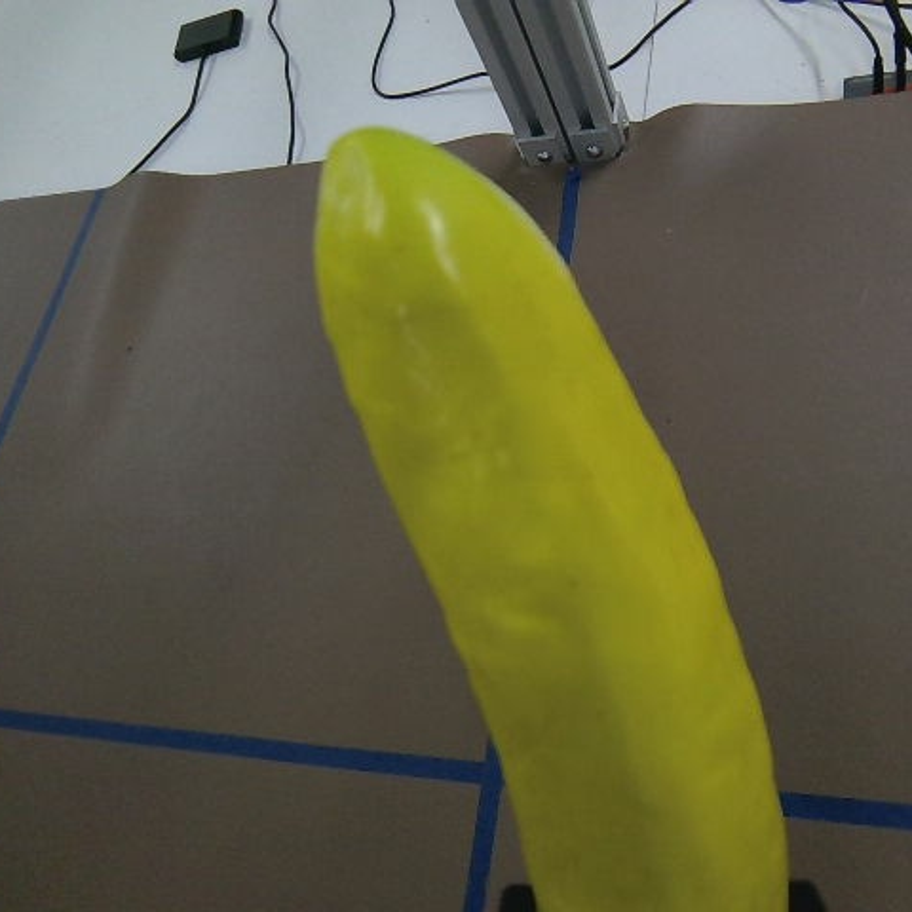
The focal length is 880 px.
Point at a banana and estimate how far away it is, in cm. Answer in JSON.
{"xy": [529, 474], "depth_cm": 11.7}
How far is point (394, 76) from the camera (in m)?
0.82
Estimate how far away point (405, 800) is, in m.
0.42
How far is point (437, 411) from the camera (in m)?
0.12
